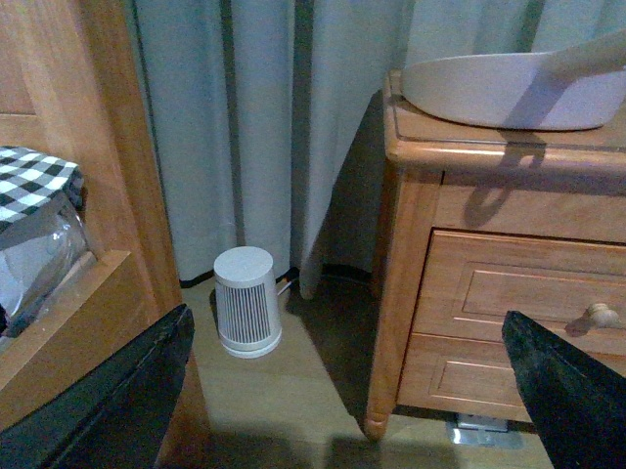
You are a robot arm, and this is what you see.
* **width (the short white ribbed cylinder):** 4.9 inches
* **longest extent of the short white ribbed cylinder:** 9.0 inches
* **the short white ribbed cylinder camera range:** 28.5 inches
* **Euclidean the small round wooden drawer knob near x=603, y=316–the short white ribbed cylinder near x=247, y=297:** 20.9 inches
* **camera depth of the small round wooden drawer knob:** 15.9 inches
